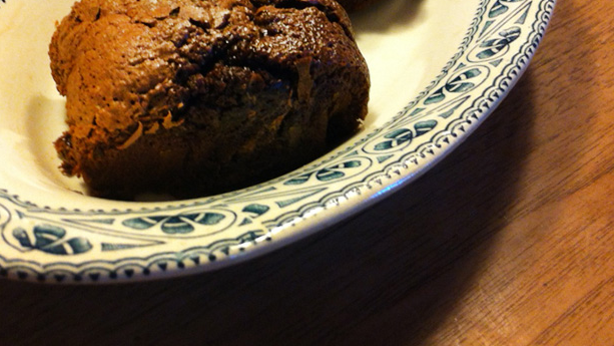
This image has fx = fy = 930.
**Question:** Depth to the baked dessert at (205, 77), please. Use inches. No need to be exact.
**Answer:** 10

